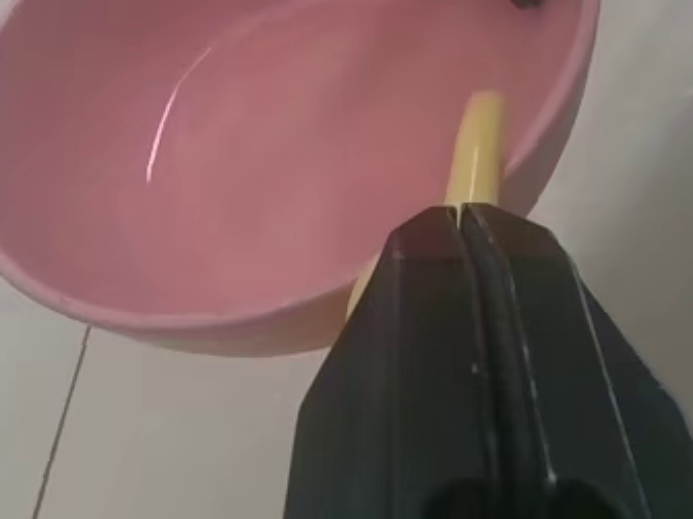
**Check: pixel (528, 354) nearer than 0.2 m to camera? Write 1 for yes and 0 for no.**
1

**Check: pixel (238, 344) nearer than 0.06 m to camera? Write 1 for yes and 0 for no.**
0

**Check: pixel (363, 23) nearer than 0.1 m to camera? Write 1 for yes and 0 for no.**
0

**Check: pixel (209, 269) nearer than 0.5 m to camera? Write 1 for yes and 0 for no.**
1

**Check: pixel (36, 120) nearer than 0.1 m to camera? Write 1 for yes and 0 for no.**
0

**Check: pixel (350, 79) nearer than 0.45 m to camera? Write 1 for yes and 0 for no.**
1

